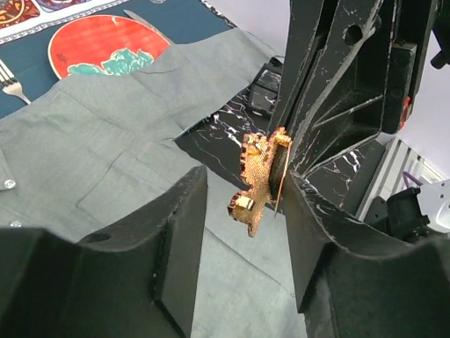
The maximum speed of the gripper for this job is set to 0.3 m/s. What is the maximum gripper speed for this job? The maximum gripper speed is 0.3 m/s.
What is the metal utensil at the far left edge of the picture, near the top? It is a fork.
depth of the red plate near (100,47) Maybe 0.615 meters.
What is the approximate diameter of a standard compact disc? About 12 centimetres
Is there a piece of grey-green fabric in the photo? Yes, a piece of grey-green fabric is visible in the photo.
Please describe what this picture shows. The picture shows a small gold-coloured ornamental object near black gripper parts, above a grey-green cloth garment, with a red plate and a fork on a dark blue surface behind it.
